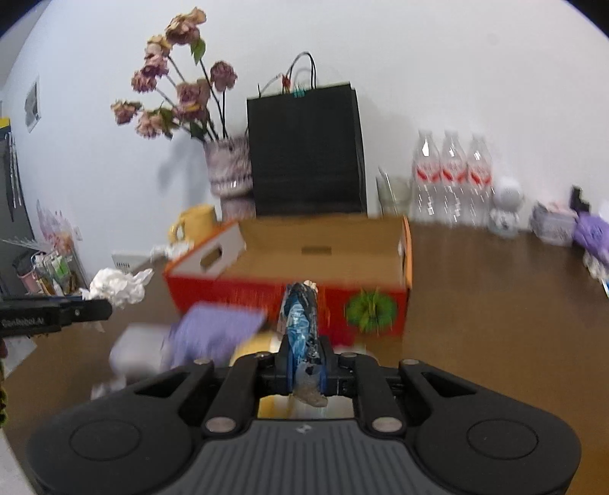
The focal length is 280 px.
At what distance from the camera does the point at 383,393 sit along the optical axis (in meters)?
0.07

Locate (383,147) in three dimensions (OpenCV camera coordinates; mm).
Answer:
(189, -308, 618)

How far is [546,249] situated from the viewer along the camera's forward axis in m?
0.45

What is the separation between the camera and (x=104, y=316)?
6.70 inches

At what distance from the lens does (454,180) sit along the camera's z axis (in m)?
0.54

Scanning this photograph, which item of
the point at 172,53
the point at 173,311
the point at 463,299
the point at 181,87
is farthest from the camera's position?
the point at 172,53

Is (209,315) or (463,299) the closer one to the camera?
(209,315)

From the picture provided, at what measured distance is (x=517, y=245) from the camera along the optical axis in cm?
48.4

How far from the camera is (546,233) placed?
1.578ft

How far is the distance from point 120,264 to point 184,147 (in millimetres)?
772

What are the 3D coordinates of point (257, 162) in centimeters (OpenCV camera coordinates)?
(-11.2, -26.1, 62.1)

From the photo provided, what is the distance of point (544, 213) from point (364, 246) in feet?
1.52

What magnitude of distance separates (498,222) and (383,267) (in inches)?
13.97

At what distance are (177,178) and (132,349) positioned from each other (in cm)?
76.5

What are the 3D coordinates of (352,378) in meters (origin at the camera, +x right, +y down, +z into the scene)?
(0.016, 0.035, 0.092)

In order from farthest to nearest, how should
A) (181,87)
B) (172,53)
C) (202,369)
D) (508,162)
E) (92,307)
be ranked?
(172,53), (508,162), (181,87), (92,307), (202,369)

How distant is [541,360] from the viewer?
0.23m

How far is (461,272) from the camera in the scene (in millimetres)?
419

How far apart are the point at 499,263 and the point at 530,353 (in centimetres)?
23.4

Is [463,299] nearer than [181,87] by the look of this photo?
Yes

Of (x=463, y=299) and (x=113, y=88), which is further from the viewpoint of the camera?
(x=113, y=88)

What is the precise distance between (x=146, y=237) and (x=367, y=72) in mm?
1018

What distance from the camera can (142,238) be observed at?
3.492 ft
